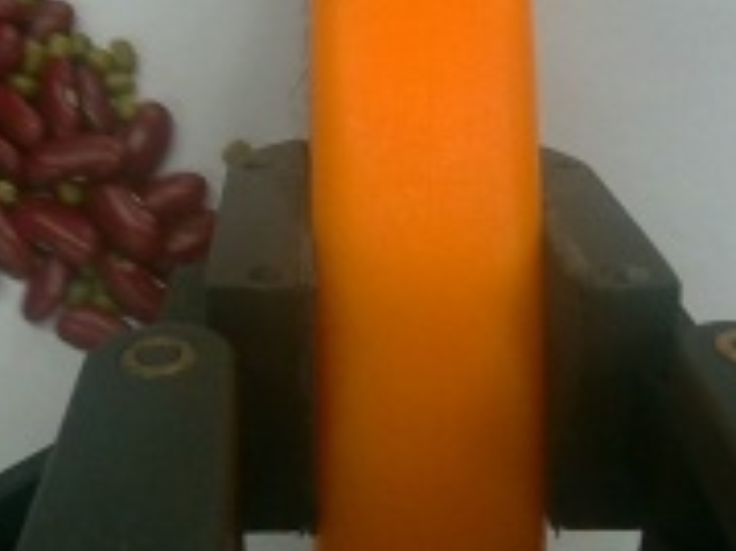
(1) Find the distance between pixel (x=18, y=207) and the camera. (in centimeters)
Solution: 14.3
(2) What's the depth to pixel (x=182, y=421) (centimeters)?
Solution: 6.4
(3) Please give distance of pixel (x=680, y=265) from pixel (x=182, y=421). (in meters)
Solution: 0.117
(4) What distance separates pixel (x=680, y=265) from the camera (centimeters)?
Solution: 15.8
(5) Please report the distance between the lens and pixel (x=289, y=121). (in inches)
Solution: 6.0
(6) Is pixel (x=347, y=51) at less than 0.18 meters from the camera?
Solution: yes
